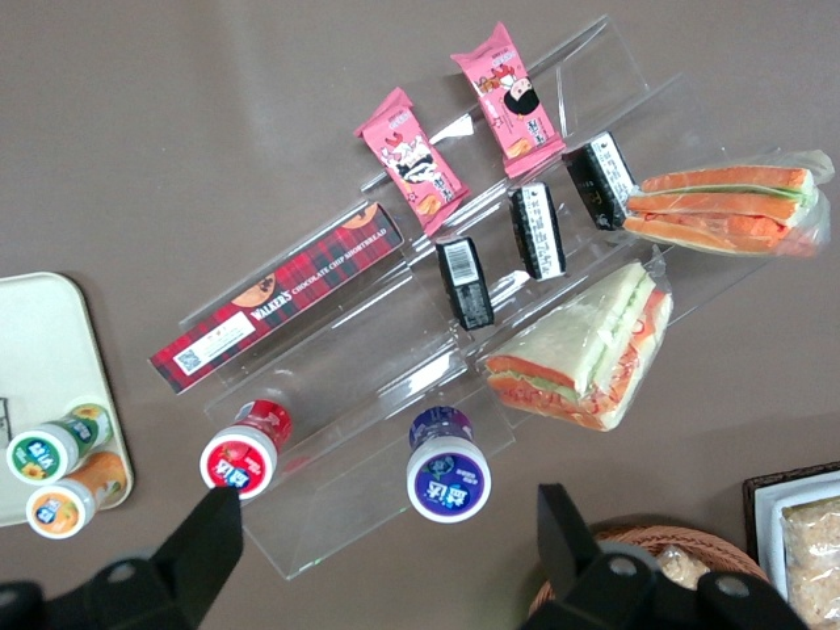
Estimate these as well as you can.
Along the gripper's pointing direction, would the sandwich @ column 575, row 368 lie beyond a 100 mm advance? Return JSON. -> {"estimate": true}
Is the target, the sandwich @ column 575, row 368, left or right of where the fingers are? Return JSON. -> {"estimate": "right"}
